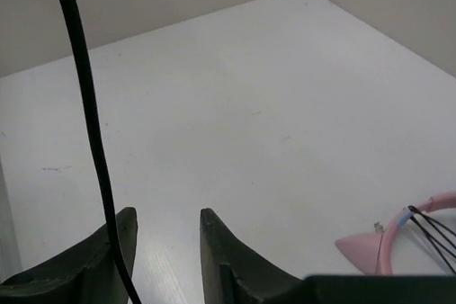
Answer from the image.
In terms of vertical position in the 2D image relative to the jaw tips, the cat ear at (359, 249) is further down.
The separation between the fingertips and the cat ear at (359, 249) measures 30.6 cm.
